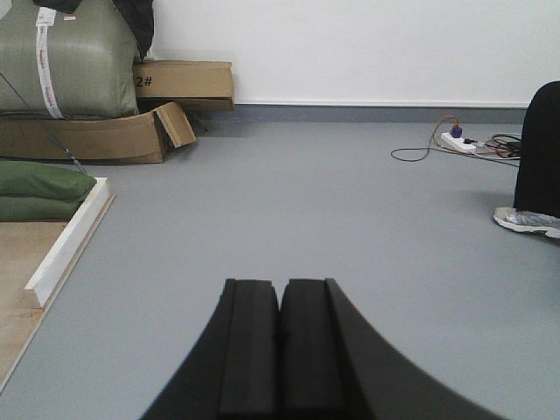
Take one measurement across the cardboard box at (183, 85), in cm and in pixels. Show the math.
True size ≈ 25.2 cm
Endpoints: (183, 61), (183, 108)
Size in the image = 108 - 61 = 47 px
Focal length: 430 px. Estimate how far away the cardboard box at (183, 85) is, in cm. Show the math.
Distance = focal length × true size / size in the image = 430 × 25.2 / 47 = 230.6 cm
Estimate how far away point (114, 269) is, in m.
1.478
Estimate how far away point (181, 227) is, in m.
1.692
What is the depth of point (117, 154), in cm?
206.3
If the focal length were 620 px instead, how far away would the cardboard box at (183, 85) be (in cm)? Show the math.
Distance = focal length × true size / size in the image = 620 × 25.2 / 47 = 332.4 cm
